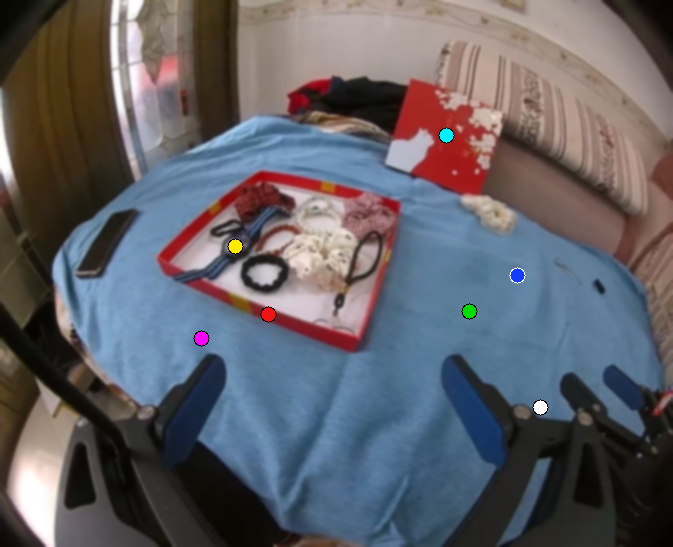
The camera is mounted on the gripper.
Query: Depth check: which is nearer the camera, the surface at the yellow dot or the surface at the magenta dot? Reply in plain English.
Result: The surface at the magenta dot is nearer.
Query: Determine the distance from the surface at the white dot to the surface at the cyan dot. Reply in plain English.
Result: Approximately 0.550 m.
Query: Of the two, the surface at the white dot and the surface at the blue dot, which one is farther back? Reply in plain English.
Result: The surface at the blue dot is further.
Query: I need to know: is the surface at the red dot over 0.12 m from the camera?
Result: yes
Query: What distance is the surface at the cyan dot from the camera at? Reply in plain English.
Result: About 0.476 m from the camera.
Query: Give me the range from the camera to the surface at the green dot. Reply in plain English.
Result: Its depth is about 0.301 m.
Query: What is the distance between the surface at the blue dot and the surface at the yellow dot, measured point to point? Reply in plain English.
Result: The distance is about 0.435 m.
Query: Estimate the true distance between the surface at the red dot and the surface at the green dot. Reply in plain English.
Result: 0.245 m or so.
